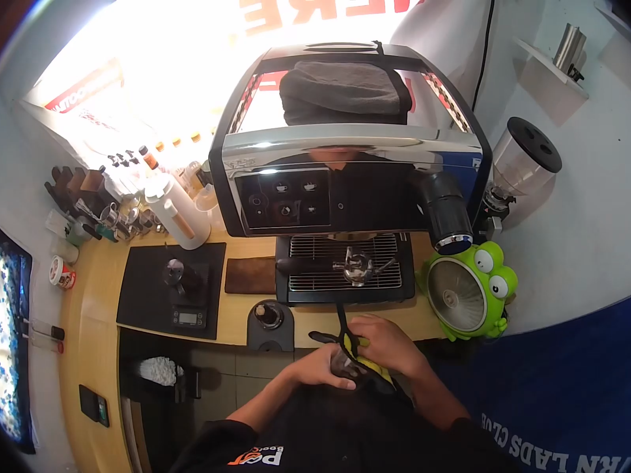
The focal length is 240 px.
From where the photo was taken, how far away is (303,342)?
0.581m

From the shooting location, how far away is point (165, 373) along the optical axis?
74.1 cm

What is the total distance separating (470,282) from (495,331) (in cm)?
12.7

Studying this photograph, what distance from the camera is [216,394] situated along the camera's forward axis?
4.227 feet

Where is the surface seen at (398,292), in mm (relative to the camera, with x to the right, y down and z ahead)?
(181, 124, 501)

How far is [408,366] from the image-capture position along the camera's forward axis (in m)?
0.319

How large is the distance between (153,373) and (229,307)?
21.74 inches

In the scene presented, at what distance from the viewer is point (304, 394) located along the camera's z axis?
370 millimetres

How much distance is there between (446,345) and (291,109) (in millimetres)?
846

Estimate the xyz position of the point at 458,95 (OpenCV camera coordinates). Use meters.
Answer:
(0.184, -0.188, 0.236)

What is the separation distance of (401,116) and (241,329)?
604 mm

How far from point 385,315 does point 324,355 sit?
28.1 cm

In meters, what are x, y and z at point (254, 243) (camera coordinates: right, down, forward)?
(-0.186, 0.019, 0.720)

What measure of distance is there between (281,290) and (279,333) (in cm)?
16.4

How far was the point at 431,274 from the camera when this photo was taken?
1.770 ft

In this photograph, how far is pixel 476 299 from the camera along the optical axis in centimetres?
40.6

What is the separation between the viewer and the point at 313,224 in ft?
0.857

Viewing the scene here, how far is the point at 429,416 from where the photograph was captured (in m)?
0.291
